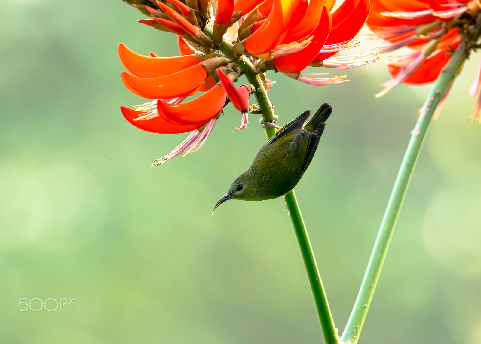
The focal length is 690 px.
[request] the curved orange petal @ (167, 83) how wide
(Unit: m)
[reply] 0.012 m
[request] Checking: how far is the curved orange petal @ (167, 83) from my camera right now? (Unit: m)
[reply] 0.374 m
[request] How wide should I open the fingers to get around the small green bird? (Unit: m)
[reply] 0.033 m
[request] how long the curved orange petal @ (167, 83) in real life
(Unit: m)
[reply] 0.043 m
